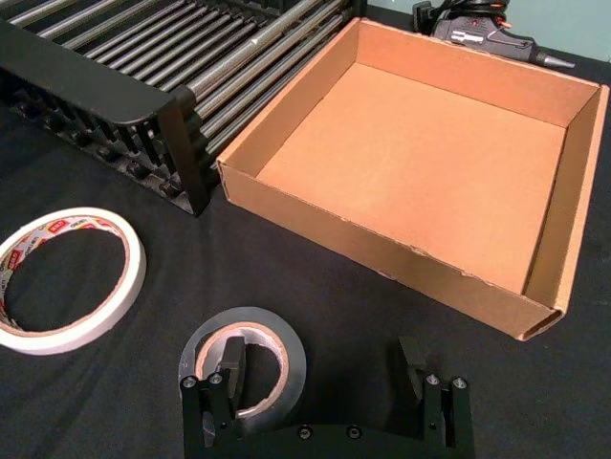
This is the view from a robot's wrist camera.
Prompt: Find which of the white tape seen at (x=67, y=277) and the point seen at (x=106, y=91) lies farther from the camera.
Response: The white tape

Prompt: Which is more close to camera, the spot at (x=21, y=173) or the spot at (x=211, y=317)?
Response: The spot at (x=211, y=317)

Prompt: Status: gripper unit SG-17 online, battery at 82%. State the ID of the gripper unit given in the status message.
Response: The gripper unit's ID is SG-17.

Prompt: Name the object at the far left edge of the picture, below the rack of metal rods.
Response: It is a roll of white tape.

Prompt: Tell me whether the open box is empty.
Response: Yes, it is empty.

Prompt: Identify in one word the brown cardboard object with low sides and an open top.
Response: Box

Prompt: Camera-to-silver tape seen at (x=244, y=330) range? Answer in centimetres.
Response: 19.2 centimetres

